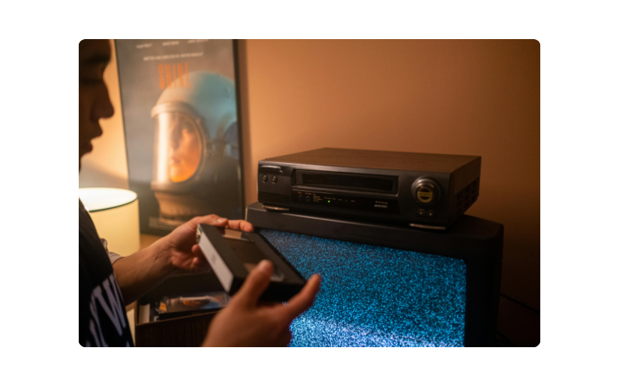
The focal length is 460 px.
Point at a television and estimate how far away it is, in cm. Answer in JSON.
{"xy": [390, 279], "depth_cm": 82.2}
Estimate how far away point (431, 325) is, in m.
0.796
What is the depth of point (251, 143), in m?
1.337
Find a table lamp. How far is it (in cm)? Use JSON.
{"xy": [114, 217], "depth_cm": 127.5}
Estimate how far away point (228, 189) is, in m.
1.383
